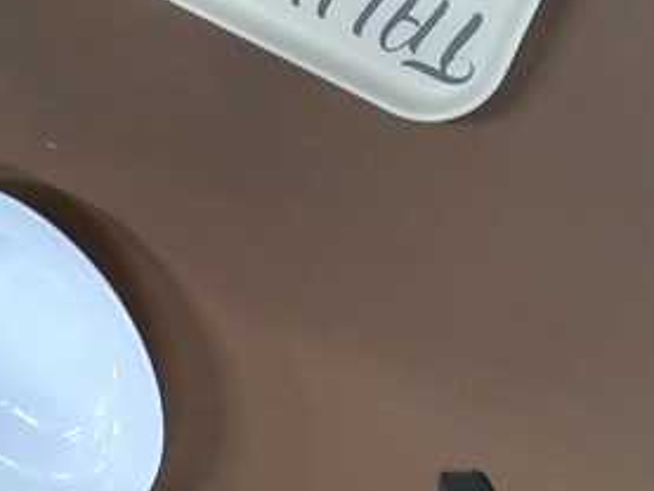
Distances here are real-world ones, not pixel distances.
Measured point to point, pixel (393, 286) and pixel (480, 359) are 0.05 m apart.
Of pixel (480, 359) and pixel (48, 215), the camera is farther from pixel (48, 215).
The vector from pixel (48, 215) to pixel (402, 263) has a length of 0.20 m.
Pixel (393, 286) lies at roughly 0.41 m from the camera.
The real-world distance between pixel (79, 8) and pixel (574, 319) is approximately 0.26 m.
